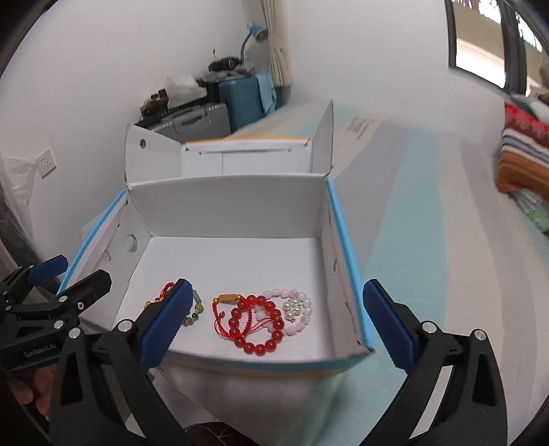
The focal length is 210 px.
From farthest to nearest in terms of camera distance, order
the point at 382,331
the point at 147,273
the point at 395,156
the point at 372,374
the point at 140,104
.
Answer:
1. the point at 140,104
2. the point at 395,156
3. the point at 147,273
4. the point at 372,374
5. the point at 382,331

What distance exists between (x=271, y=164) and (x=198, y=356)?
0.449m

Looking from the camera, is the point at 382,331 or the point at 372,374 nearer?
the point at 382,331

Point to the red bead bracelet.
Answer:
[257,326]

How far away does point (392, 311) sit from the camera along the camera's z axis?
0.075 meters

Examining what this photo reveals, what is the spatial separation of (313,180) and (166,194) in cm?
22.9

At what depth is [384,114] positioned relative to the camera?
974 mm

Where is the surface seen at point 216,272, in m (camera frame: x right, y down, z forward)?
(-0.097, 0.074, 0.304)

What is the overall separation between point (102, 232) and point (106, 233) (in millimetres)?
10

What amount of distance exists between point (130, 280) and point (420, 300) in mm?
465

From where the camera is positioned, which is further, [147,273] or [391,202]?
[391,202]

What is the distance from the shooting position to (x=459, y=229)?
35.8 cm

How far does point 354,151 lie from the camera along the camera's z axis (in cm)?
68.7

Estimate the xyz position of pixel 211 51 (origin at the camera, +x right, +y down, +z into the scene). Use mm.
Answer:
(-400, -999, 871)

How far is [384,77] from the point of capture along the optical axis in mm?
841

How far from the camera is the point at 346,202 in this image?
1.437 ft

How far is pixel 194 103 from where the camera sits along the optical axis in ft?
2.705

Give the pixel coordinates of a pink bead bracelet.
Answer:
[299, 308]

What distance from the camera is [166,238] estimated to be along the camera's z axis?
0.358 meters
